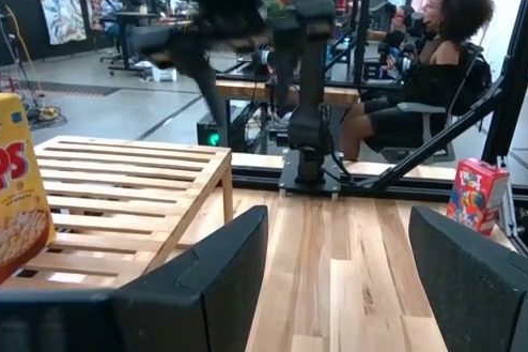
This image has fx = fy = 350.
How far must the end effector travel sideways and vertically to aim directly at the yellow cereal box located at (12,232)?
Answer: Left by 22.3 cm, down by 7.5 cm
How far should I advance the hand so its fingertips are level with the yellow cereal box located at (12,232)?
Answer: 11.4 cm
